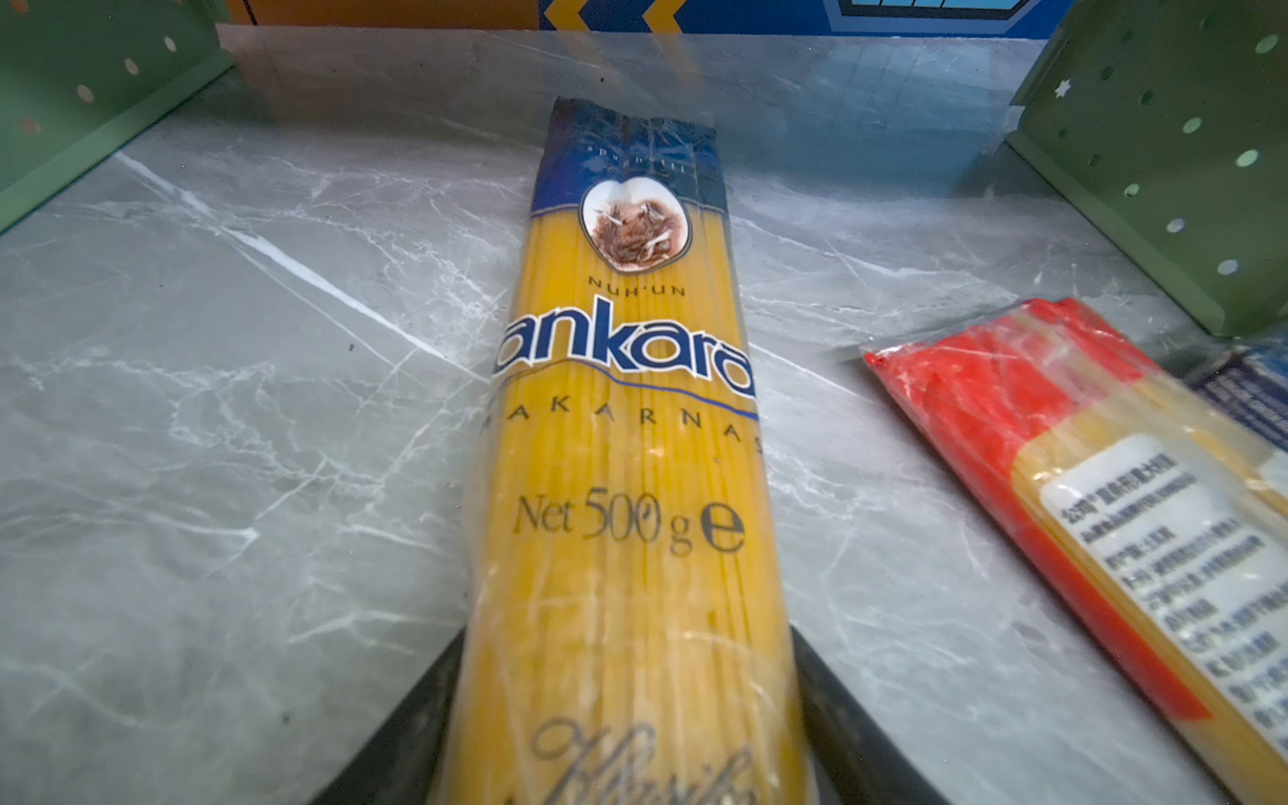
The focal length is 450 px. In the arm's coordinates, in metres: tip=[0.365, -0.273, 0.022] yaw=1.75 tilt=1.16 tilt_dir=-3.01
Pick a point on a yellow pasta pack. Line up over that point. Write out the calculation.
Yellow pasta pack: at (628, 694)
Going straight down, the gripper lands at: (624, 655)
Error right in the picture ~ -0.003 m
Error up in the picture ~ -0.011 m
Picture right, in the arm's axes = (cos(yaw), sin(yaw)) = (cos(1.75), sin(1.75)) = (-0.178, 0.984)
Picture up, in the arm's axes = (-sin(yaw), cos(yaw)) = (-0.984, -0.178)
Move = error right * picture right + error up * picture up = -0.003 * (-0.178, 0.984) + (-0.011) * (-0.984, -0.178) = (0.011, -0.001) m
Goal = tip + move = (0.365, -0.273) + (0.011, -0.001) = (0.376, -0.274) m
Length of the move = sqrt(0.011**2 + (-0.001)**2) = 0.011 m
Lined up already (within 0.02 m)? 0.011 < 0.02, so yes
